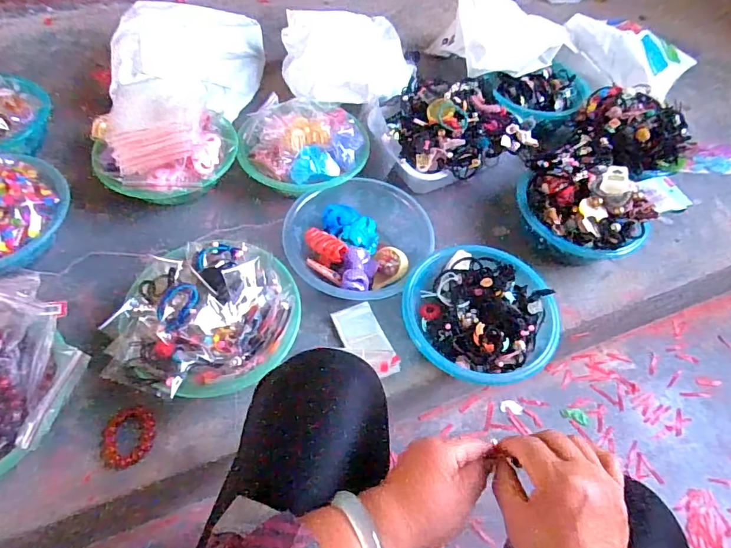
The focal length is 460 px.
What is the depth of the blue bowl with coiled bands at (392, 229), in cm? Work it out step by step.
Edge pixels: (281, 239), (435, 239)
Real size ≈ 25.9 cm
Apparent size = 435 − 281 = 154 px
Distance = focal length × real size ÷ apparent size = 460 × 25.9 ÷ 154 = 77.4 cm
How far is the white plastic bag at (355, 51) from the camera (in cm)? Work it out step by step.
Edge pixels: (282, 66), (414, 66)
Real size ≈ 28.2 cm
Apparent size = 414 − 282 = 132 px
Distance = focal length × real size ÷ apparent size = 460 × 28.2 ÷ 132 = 98.3 cm
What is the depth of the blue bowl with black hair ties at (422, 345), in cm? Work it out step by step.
Edge pixels: (401, 315), (560, 315)
Real size ≈ 24.4 cm
Apparent size = 560 − 401 = 159 px
Distance = focal length × real size ÷ apparent size = 460 × 24.4 ÷ 159 = 70.6 cm
